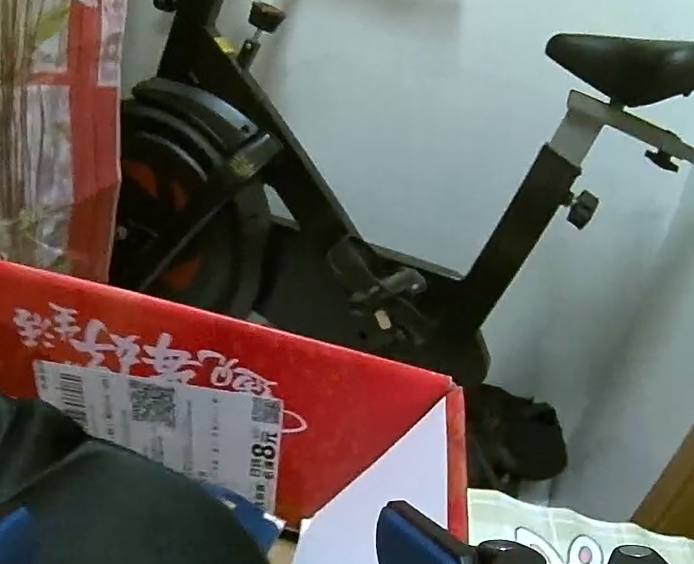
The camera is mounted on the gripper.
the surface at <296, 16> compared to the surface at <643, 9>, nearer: The surface at <643, 9>
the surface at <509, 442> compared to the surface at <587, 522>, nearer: The surface at <587, 522>
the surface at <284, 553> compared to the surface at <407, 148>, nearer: The surface at <284, 553>
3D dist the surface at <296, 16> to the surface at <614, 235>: 28.2 in
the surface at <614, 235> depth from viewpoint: 42.5 in
